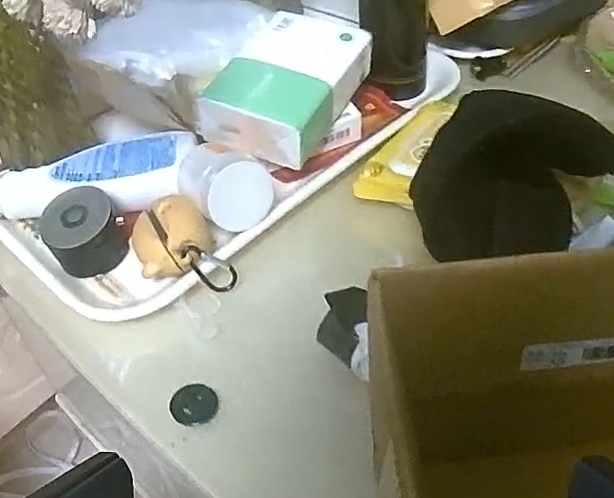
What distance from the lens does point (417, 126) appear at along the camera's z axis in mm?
556

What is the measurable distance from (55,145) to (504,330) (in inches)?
17.00

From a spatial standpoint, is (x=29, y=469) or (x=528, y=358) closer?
(x=528, y=358)

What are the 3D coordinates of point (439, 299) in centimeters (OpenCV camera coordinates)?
(5.1, 1.9, 25.8)

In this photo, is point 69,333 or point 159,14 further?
point 159,14

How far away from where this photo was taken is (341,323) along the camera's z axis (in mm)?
410

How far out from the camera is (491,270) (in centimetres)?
25.0

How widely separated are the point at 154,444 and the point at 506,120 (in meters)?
0.291

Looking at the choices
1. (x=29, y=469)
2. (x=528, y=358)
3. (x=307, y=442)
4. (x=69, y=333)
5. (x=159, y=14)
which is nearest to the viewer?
(x=528, y=358)

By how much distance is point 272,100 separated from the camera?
505 mm

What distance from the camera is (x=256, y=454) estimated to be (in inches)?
15.49

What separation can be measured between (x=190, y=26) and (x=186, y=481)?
15.78 inches

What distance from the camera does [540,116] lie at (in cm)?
39.2

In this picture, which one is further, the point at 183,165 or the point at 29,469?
the point at 29,469

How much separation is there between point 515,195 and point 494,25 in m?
0.302

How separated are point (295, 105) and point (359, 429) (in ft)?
0.796

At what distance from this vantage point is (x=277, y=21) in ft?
1.865

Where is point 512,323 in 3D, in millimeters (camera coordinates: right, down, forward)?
(83, 30, 268)

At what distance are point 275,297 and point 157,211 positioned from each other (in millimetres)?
107

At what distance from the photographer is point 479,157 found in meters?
0.433

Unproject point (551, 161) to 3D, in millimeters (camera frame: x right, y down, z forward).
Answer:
(163, -61, 438)

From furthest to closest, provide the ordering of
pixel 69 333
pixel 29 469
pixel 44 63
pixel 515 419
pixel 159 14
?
1. pixel 29 469
2. pixel 159 14
3. pixel 44 63
4. pixel 69 333
5. pixel 515 419

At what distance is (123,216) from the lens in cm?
52.2
